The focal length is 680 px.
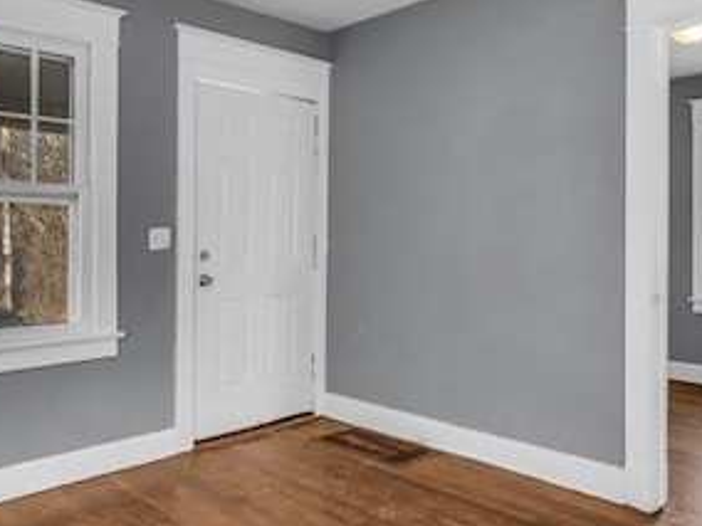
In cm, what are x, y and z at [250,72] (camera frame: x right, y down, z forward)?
(-62, -117, 405)

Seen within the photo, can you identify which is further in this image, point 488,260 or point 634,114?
point 488,260

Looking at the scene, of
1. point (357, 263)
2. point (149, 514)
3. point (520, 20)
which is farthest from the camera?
point (357, 263)

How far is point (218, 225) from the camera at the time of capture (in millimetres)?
4032

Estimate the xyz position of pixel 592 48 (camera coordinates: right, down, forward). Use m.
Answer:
(1.15, -1.04, 3.26)

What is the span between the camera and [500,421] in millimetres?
3693

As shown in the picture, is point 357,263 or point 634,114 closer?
point 634,114

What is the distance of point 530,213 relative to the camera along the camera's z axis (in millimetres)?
3563

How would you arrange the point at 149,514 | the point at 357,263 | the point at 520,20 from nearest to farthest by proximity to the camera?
the point at 149,514
the point at 520,20
the point at 357,263

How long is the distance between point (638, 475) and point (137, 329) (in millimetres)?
2537

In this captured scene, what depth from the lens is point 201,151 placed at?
3.89 m

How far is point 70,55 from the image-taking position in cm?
327

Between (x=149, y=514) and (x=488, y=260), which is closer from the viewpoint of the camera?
(x=149, y=514)

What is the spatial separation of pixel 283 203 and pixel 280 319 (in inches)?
29.8

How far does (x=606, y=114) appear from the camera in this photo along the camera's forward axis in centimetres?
323

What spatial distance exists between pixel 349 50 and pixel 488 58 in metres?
1.11

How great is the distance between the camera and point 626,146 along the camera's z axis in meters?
3.16

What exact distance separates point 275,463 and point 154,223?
1.45 m

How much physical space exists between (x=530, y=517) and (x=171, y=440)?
1906 mm

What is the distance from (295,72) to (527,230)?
6.03ft

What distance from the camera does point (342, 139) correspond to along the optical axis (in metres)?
4.51

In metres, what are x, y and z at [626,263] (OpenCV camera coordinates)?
(1.26, -0.01, 3.19)

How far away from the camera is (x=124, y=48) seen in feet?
11.3
